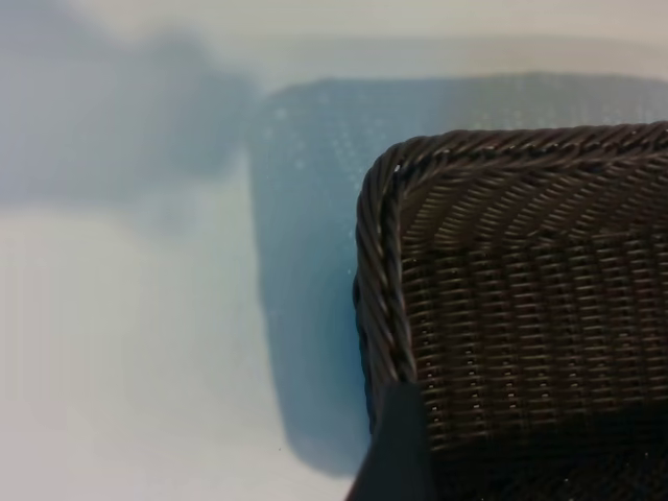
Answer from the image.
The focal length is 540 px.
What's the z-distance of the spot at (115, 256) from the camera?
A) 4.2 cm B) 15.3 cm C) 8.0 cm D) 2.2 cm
B)
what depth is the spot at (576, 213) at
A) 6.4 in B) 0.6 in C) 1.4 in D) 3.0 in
A)
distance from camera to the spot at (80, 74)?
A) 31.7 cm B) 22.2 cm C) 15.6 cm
C)
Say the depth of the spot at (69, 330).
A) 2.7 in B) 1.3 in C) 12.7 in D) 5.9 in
D)
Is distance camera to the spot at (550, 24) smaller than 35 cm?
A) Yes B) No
A)
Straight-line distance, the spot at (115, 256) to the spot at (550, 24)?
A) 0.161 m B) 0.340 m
A)
